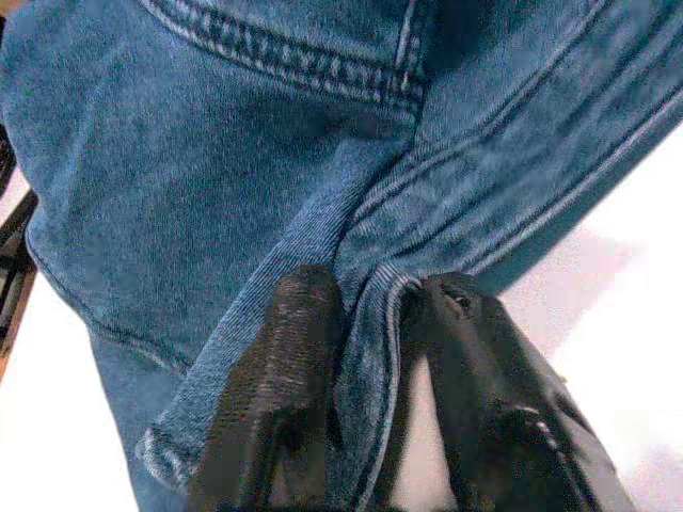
Seen from the camera, the point at column 184, row 120 lies at a depth of 11.5 cm.
From the lens, the point at column 192, row 126 is about 11.4 cm away.
Along the camera's viewing axis, the point at column 473, row 236 is 10.3 cm out.
The depth of the point at column 291, row 107 is 11.1 cm.
